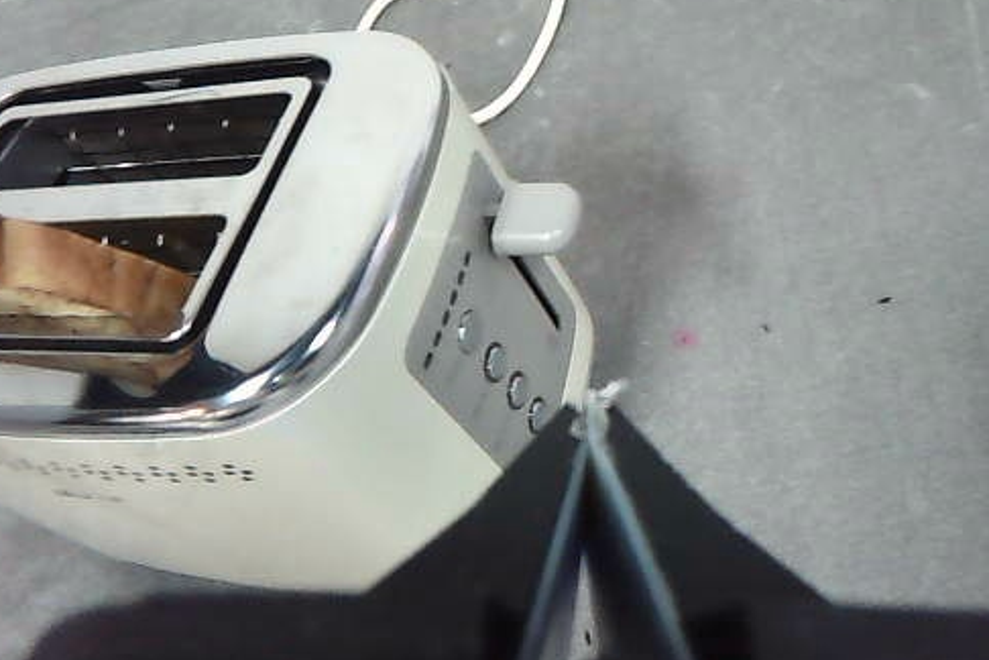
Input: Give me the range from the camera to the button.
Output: 12 inches
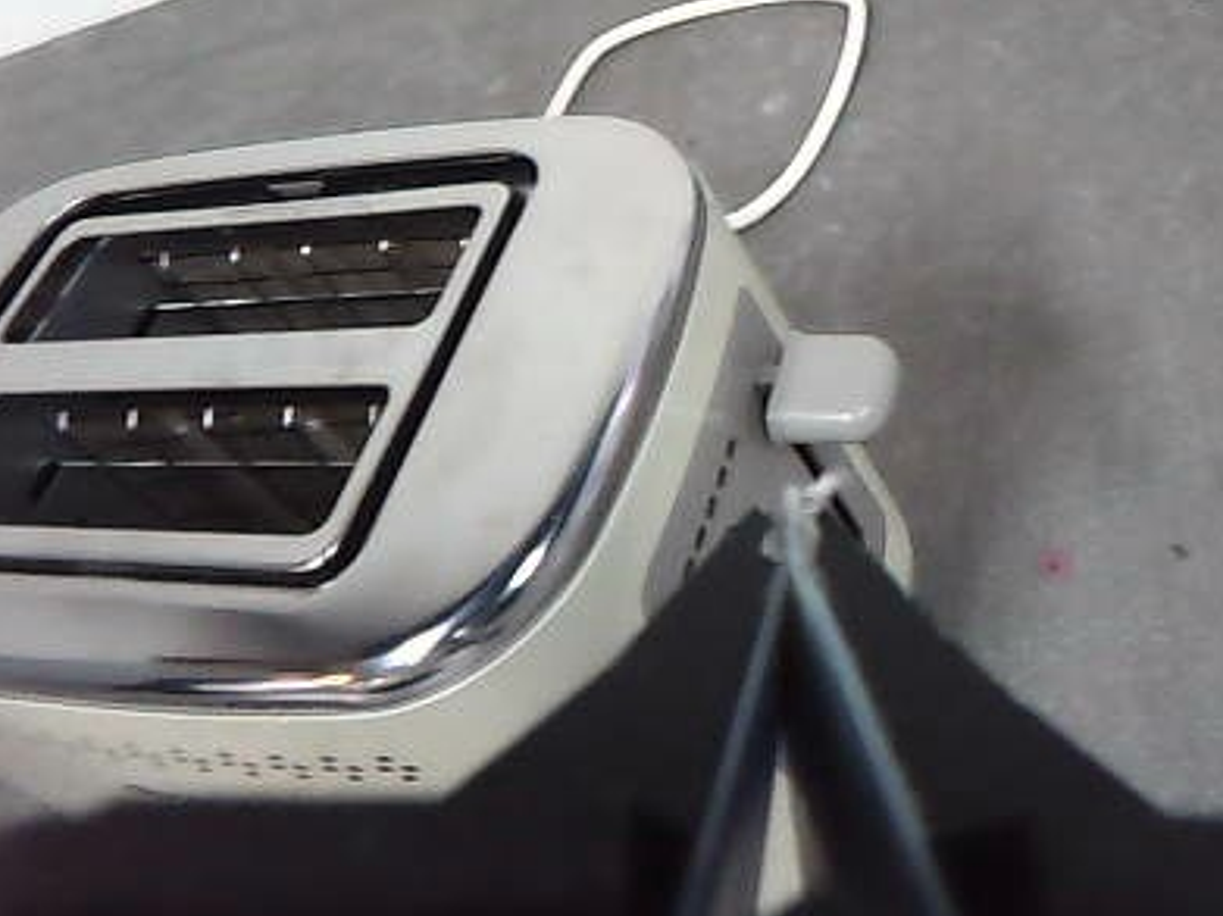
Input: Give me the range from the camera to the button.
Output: 13 inches
